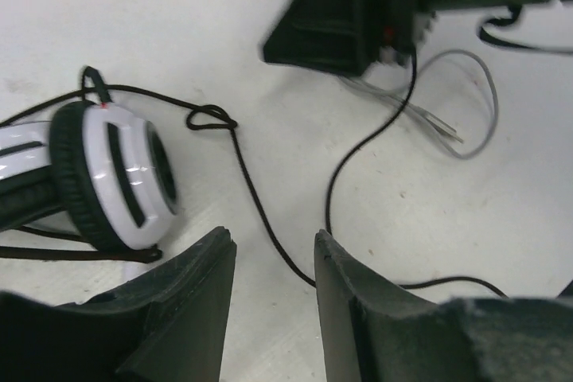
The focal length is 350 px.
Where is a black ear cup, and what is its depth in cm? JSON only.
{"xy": [75, 189], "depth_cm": 18.2}
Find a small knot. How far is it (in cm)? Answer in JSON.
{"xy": [211, 111], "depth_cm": 29.9}
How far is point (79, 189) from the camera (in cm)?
18.2
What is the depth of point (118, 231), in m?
0.194
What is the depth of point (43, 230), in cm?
26.3
